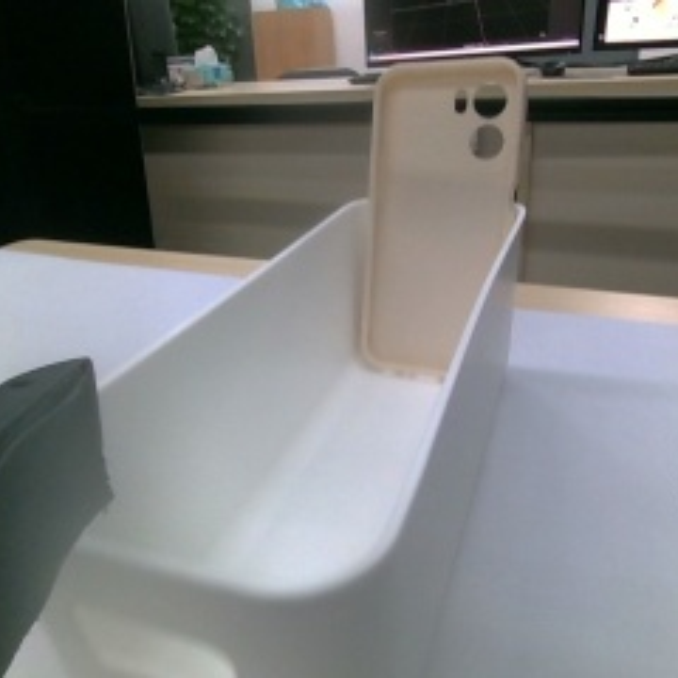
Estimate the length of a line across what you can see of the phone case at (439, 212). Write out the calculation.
Real size ≈ 16.6 cm
Opposite edges: (427, 371), (452, 64)
Size in the image = √((452 − 427)² + (371 − 64)²) = 308 px
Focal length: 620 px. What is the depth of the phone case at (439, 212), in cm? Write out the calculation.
Depth = focal length × real size / size in the image = 620 × 16.6 / 308 = 33.4 cm
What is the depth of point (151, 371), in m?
0.191
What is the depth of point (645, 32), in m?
1.493
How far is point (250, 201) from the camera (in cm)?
174.6
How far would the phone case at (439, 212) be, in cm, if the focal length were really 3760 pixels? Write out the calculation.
Depth = focal length × real size / size in the image = 3760 × 16.6 / 308 = 202.6 cm
